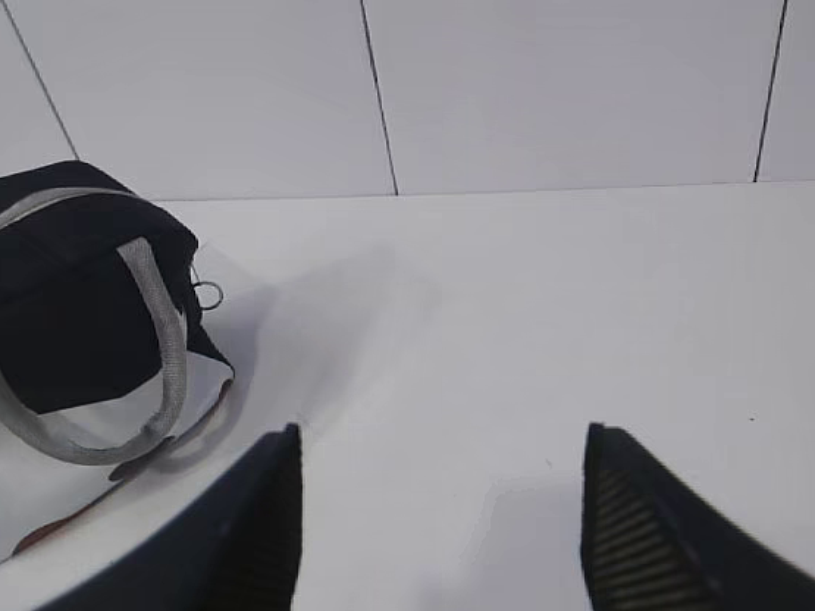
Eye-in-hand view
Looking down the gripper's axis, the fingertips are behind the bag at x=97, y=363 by 32.8 cm.
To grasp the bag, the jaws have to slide left.
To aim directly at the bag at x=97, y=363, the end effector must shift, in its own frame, down.
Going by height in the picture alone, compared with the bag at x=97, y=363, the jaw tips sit lower.
